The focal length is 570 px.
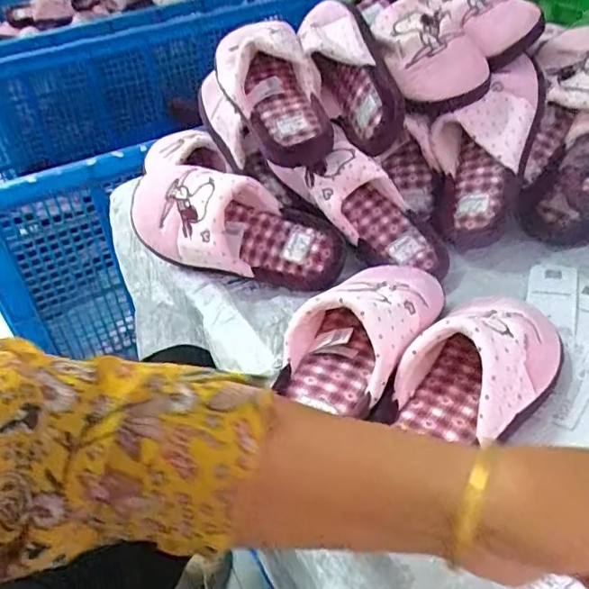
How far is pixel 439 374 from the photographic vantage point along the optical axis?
0.46 metres

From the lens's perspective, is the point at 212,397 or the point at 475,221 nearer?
the point at 212,397

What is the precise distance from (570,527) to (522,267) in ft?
1.33

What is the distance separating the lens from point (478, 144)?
0.61 metres

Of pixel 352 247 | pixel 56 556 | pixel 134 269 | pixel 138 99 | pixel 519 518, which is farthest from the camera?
pixel 138 99

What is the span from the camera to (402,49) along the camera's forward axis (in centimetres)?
60.3

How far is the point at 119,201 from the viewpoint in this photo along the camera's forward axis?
2.437 feet

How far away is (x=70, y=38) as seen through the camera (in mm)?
1195

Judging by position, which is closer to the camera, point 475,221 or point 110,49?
point 475,221

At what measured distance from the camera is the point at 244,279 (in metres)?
0.59

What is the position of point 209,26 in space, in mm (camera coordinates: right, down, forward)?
(-216, -681, 1446)

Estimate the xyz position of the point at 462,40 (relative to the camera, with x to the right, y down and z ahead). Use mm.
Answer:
(175, -264, 593)

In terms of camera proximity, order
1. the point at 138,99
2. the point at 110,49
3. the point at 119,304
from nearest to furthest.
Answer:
the point at 119,304, the point at 110,49, the point at 138,99

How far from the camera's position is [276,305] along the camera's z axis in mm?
572

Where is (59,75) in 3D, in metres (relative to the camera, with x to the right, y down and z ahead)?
(-0.517, -0.483, 1.254)

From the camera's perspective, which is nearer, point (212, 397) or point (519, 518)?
point (519, 518)

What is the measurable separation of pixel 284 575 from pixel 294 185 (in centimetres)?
43.0

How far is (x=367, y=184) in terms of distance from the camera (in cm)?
60.1

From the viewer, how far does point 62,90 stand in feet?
4.18

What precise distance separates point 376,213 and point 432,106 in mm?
130

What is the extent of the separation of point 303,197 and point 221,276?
0.401 ft

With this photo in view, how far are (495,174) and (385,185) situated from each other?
4.86 inches

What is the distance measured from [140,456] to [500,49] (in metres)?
0.55
